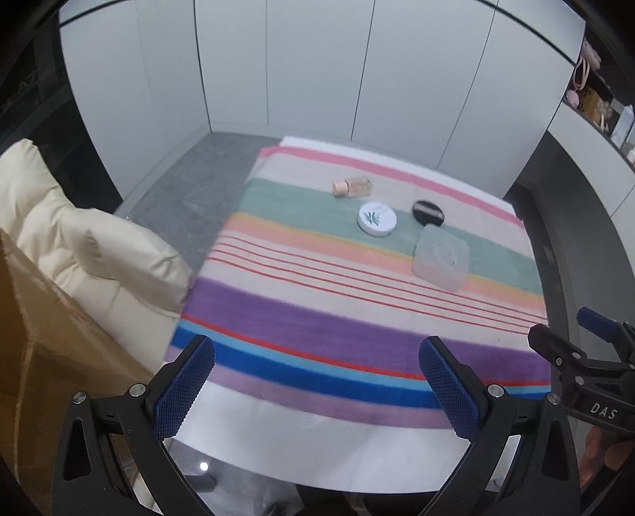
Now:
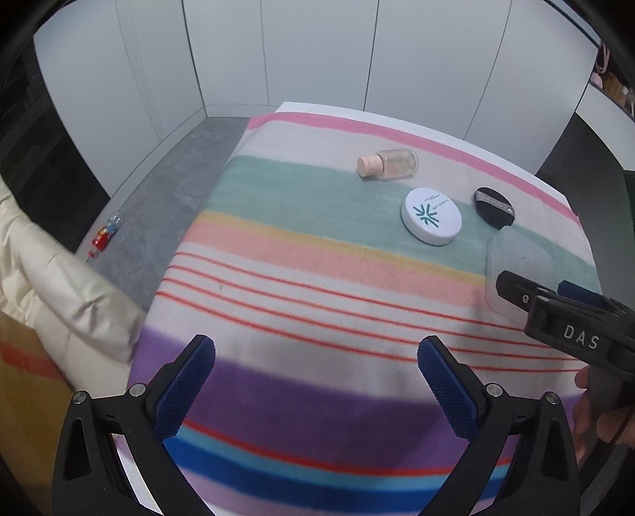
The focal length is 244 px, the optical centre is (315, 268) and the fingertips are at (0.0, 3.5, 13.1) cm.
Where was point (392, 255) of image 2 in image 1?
[350, 241]
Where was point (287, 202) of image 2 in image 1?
[288, 210]
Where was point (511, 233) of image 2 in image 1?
[434, 230]
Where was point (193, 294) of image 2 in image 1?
[233, 258]
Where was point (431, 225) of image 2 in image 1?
[374, 224]
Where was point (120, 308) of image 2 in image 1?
[185, 264]
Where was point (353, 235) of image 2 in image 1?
[327, 230]
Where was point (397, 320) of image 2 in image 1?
[352, 276]
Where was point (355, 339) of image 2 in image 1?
[326, 284]
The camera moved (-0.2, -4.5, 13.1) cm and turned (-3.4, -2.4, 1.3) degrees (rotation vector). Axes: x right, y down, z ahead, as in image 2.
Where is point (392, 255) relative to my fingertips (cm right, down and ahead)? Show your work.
Same point in image 1: (350, 241)
Lens distortion: too large to triangulate
Depth by eye ≈ 18.1 cm
Right of the camera ≈ 5.9 cm
Down from the camera ≈ -1.0 cm
Offset = (right, down, depth) - fingertips = (5.9, -1.0, 18.1) - (0.0, 3.5, 13.1) = (5.9, -4.5, 5.0) cm
Between the fingers? no
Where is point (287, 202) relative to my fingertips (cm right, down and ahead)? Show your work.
Same point in image 1: (288, 210)
Lens distortion: small
Corrected for the turn = (288, 210) rotated by (3.4, 2.4, -1.3) degrees = (296, 195)
Shift in x = 296 - 287 = 9 px, too small to triangulate
Depth by eye ≈ 20.2 cm
Right of the camera ≈ -2.4 cm
Down from the camera ≈ -5.6 cm
Offset = (right, down, depth) - fingertips = (-2.4, -5.6, 20.2) - (0.0, 3.5, 13.1) = (-2.4, -9.1, 7.1) cm
Between the fingers? no
